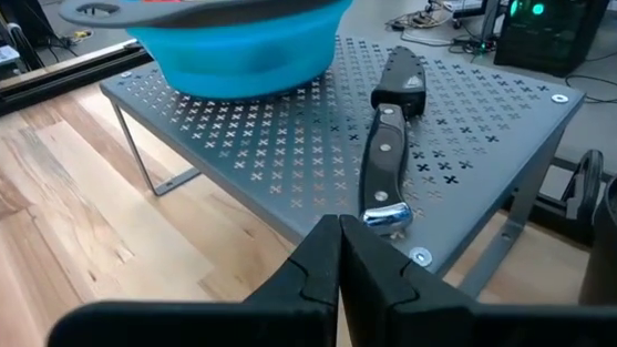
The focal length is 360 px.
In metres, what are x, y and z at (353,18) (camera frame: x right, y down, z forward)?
(0.455, -1.554, 3.553)

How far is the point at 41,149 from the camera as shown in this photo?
498 mm

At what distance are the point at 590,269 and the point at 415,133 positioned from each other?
0.513 feet

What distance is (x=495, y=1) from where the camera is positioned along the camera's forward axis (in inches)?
109.06

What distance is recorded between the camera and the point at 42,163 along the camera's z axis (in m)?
0.468

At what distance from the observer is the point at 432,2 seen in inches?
140.94

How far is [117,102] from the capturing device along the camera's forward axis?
29.8 centimetres

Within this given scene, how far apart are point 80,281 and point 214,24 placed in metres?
0.266

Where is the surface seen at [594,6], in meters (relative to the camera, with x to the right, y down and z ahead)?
(1.727, -1.011, 2.140)

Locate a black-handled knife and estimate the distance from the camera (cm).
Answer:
(388,133), 19.7 cm

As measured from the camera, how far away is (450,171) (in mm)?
189

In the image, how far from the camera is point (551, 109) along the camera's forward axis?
227 mm

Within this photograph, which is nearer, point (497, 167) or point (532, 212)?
point (497, 167)

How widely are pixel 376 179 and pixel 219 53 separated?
0.128 metres

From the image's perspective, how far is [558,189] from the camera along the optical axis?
0.346 m

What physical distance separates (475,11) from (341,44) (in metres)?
3.575

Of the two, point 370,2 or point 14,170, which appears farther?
point 370,2

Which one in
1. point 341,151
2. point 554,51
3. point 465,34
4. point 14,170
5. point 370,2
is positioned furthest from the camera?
point 370,2
